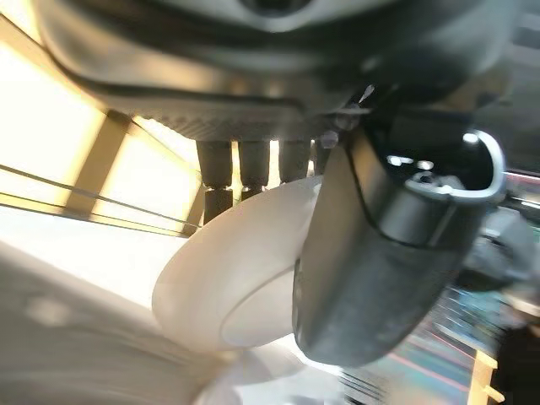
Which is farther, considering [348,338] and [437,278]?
[348,338]

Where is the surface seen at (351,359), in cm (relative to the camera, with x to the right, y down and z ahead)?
(2.7, 5.4, 9.7)

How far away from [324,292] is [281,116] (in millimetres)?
53

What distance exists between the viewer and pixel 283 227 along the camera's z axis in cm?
10.6

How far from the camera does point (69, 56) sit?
0.176 ft

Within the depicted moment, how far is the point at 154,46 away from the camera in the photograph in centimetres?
5.1

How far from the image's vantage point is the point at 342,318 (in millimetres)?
79

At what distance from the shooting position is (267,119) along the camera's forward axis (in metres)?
0.07

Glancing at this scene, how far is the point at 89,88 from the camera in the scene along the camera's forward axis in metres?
0.06

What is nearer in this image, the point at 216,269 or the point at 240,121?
the point at 240,121

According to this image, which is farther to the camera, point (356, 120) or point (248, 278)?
point (248, 278)

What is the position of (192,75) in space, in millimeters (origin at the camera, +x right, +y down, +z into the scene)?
(-19, -30, 56)

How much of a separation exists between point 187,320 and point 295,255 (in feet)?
0.20

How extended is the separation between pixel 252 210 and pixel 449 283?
71 mm

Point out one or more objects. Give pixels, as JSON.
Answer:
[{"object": "pale plate", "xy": [229, 288]}]

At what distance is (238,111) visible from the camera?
0.225 ft

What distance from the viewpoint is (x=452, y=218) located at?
51 mm

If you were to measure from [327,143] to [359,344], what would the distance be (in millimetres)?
71
